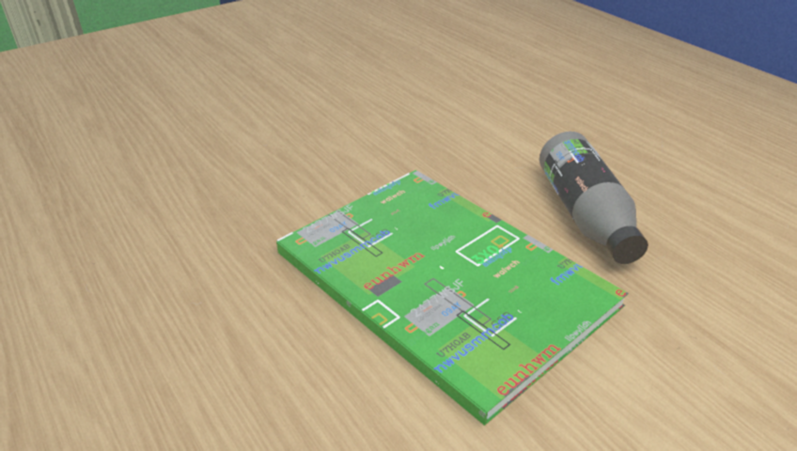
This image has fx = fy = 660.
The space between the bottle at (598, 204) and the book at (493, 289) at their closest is 22 millimeters.
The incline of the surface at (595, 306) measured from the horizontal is 0°.
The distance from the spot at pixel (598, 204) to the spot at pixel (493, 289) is 121 millimeters.
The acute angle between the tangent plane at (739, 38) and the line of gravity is 0°.
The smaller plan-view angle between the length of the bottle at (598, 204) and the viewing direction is 9°.
